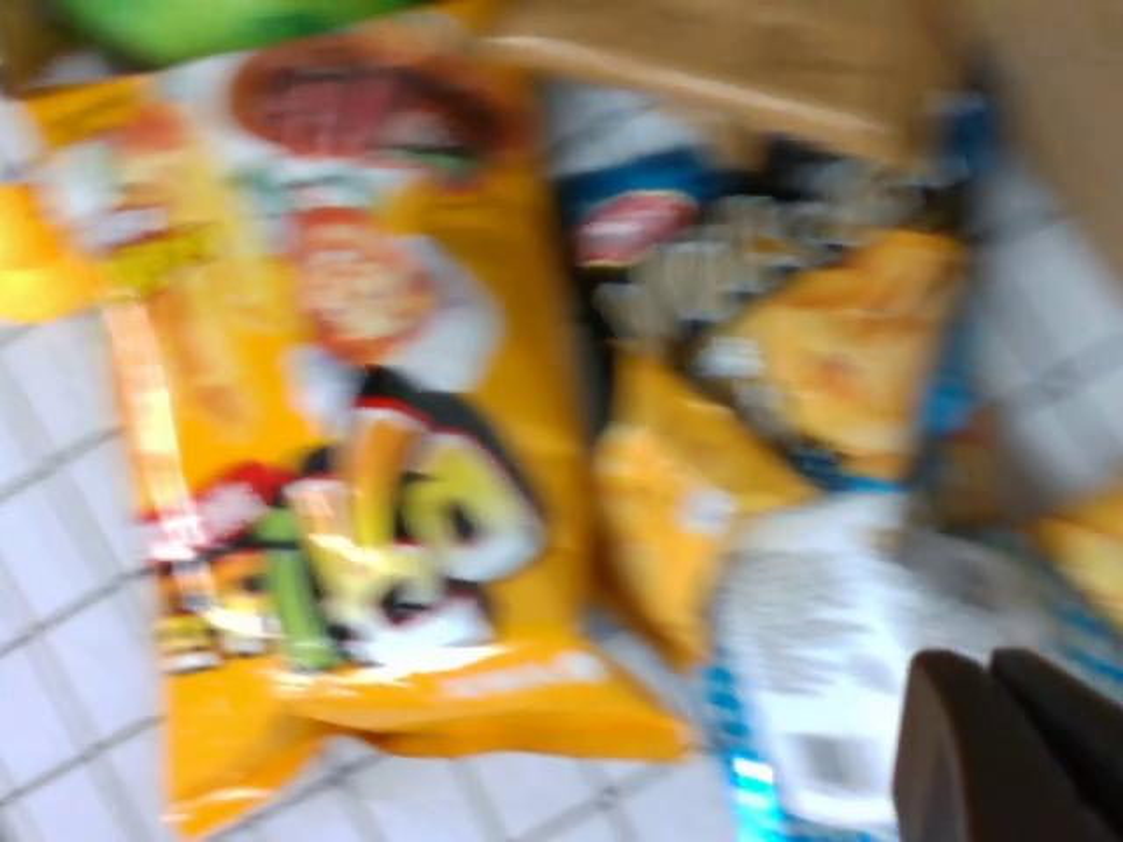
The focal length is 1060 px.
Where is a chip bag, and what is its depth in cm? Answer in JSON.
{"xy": [309, 220], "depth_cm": 30.7}
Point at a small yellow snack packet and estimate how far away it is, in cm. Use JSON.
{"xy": [685, 474], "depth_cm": 31.3}
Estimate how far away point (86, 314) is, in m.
0.381
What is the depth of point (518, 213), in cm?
33.1
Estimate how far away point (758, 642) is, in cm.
32.1
